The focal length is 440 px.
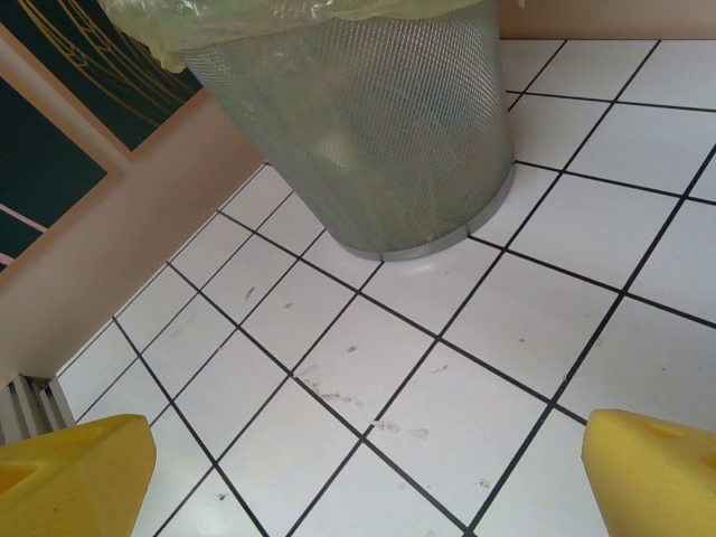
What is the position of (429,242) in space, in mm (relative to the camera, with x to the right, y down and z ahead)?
(66, -29, 408)

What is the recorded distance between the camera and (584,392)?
0.295 metres

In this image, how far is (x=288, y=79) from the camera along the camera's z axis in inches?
11.06

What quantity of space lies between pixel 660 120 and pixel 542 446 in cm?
31.6

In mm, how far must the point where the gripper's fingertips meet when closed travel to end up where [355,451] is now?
265

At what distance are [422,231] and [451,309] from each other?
0.075 m

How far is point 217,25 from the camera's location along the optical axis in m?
0.244

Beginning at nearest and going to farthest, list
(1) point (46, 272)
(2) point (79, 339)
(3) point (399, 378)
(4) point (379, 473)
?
(4) point (379, 473) < (3) point (399, 378) < (1) point (46, 272) < (2) point (79, 339)

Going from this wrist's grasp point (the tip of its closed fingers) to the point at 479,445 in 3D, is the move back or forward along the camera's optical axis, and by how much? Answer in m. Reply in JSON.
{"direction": "forward", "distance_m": 0.210}

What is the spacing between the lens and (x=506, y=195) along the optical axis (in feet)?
1.359

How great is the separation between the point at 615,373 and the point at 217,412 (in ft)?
1.101

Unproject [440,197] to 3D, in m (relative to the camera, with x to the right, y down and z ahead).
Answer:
(0.069, -0.063, 0.370)

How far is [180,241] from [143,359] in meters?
0.188

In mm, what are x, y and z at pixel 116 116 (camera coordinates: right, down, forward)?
(-318, -206, 578)

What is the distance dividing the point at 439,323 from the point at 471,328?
2.8cm

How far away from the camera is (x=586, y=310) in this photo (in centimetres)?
32.6

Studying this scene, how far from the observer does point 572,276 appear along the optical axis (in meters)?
0.347

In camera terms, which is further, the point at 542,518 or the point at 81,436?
the point at 542,518

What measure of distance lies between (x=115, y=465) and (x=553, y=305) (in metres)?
0.324

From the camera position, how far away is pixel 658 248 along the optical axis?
329mm

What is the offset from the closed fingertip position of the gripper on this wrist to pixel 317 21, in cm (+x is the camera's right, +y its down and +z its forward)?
(-2.4, -17.3, 14.8)

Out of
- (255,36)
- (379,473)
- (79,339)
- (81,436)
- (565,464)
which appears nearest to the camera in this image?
(81,436)

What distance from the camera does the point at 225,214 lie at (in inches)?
24.33

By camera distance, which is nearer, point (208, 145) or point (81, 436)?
point (81, 436)

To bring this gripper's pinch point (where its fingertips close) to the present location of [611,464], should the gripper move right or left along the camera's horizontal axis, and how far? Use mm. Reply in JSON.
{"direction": "right", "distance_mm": 46}

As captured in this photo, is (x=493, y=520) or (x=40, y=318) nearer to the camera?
(x=493, y=520)

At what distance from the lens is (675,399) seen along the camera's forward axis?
0.270 meters
